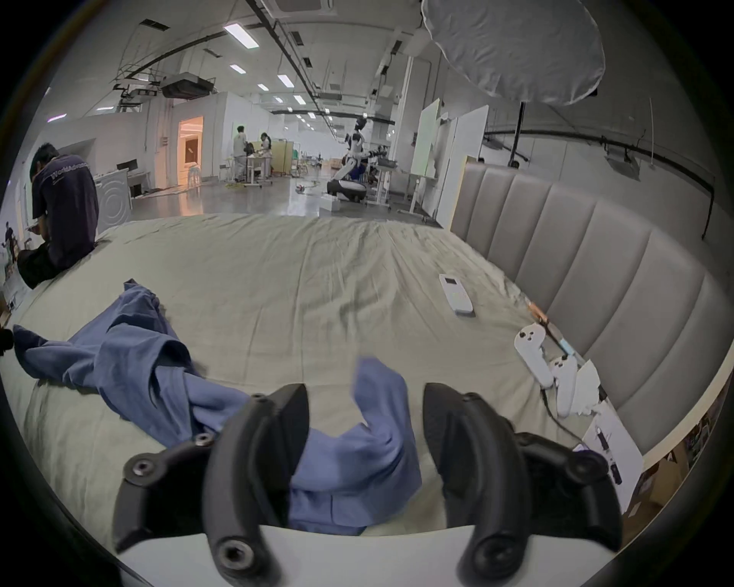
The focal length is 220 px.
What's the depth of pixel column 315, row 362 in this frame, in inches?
11
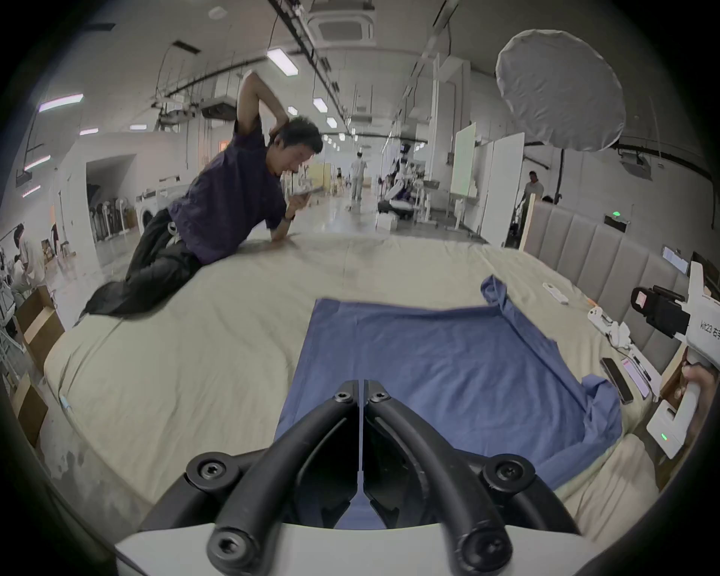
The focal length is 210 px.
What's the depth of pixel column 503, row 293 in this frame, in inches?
17
